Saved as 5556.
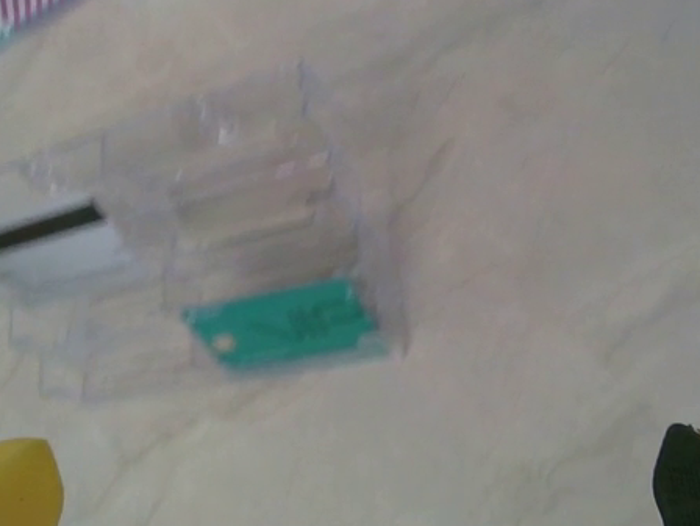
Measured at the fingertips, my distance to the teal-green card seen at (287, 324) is 190 mm.
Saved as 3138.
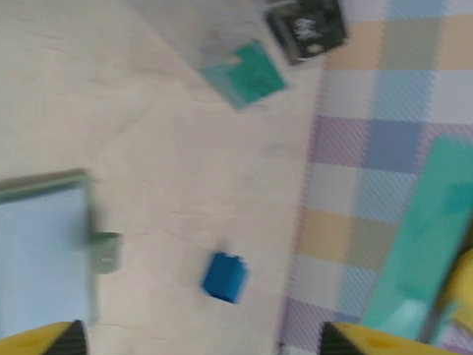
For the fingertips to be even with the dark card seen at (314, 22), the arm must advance 288 mm.
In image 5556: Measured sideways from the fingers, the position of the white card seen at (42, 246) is 150 mm to the left.
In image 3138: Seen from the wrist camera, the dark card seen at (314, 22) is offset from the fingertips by 96 mm to the right.
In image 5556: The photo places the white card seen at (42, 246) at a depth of 292 mm.
